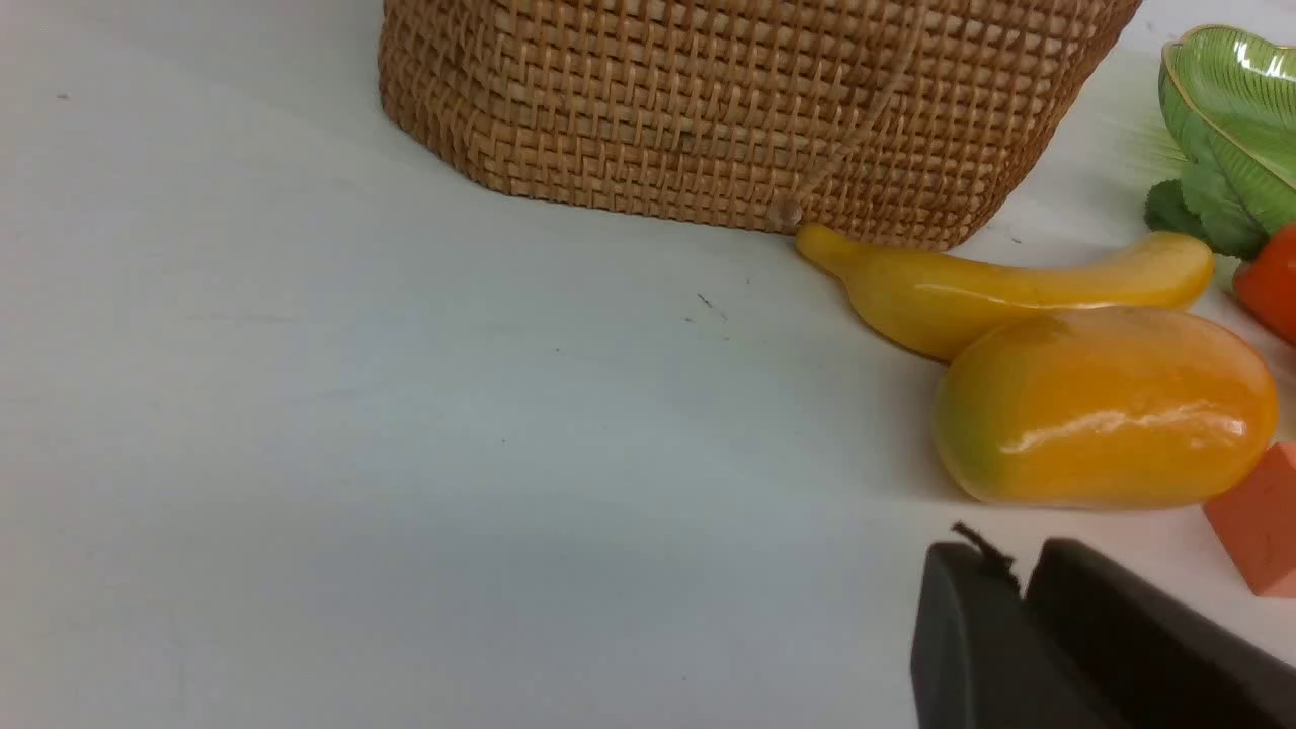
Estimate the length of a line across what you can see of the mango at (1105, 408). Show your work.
Actual span ≈ 6.2 cm
Endpoints: (1105, 307), (1105, 507)
Apparent span = 507 - 307 = 200 px
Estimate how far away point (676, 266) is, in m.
0.324
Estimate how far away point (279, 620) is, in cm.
19.4
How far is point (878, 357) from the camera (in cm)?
32.2
